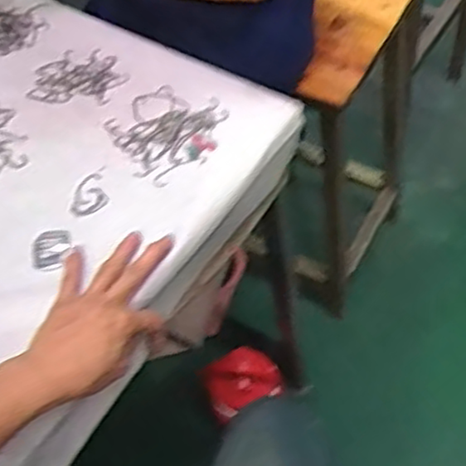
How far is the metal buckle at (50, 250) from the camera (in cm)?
57.7
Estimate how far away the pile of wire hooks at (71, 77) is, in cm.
68.9
